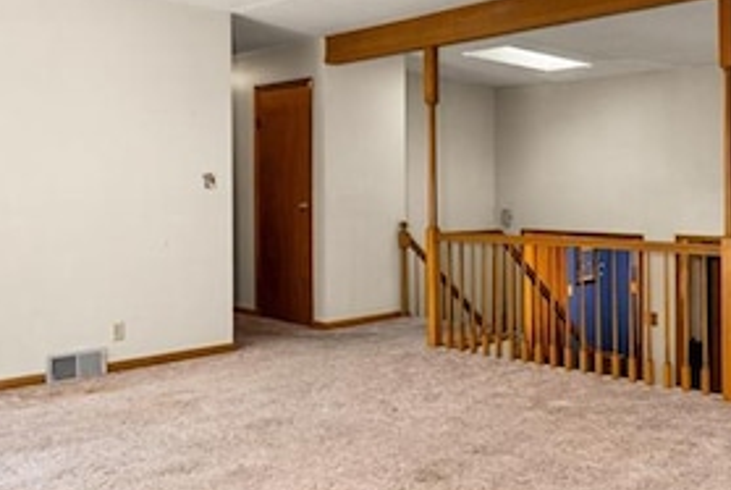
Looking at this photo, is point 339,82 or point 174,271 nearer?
point 174,271

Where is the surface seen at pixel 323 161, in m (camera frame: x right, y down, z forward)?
(-0.31, -0.71, 6.96)

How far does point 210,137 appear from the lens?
19.9 ft

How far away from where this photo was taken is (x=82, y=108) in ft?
17.9

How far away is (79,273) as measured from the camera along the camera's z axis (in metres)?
5.53

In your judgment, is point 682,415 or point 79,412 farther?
point 79,412

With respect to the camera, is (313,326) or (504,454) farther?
(313,326)

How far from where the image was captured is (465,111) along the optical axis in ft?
31.5

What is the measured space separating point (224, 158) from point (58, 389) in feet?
6.24

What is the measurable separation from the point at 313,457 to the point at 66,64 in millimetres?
3119

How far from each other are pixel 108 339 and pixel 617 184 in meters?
5.57

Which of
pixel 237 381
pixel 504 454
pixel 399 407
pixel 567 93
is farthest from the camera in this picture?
pixel 567 93

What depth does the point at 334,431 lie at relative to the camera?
13.2ft

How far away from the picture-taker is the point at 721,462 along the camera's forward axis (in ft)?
10.6

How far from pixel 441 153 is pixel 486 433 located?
5813mm

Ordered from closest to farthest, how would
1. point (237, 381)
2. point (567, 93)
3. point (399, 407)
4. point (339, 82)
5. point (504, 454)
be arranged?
point (504, 454) → point (399, 407) → point (237, 381) → point (339, 82) → point (567, 93)

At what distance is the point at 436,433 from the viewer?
3880 mm

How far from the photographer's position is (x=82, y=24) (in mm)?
5418

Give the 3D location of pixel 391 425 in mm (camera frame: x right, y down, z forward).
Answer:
(150, 881, 4060)

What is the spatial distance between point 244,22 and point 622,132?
4.35 metres

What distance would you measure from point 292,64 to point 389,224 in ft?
5.39

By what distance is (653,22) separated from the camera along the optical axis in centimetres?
599

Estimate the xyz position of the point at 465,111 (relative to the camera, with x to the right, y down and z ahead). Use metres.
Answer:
(1.22, -1.60, 9.60)
